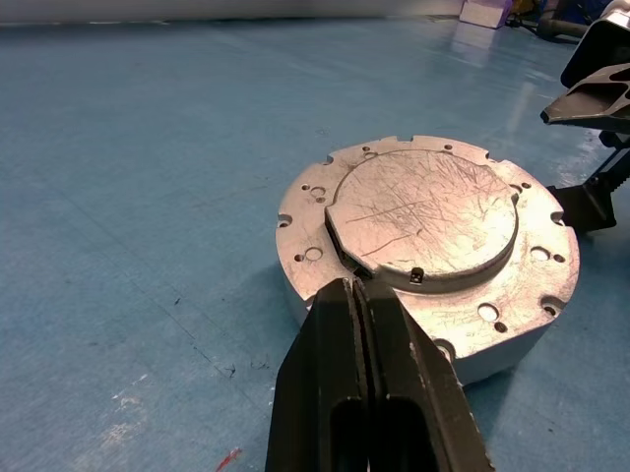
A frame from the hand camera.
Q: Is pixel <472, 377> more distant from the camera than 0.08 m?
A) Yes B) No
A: A
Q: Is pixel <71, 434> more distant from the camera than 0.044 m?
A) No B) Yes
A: B
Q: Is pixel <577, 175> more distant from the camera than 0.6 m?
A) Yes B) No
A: B
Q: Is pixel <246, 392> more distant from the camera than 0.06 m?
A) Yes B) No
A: A
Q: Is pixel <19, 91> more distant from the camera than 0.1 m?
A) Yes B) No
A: A
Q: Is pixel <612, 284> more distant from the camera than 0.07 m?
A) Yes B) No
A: A
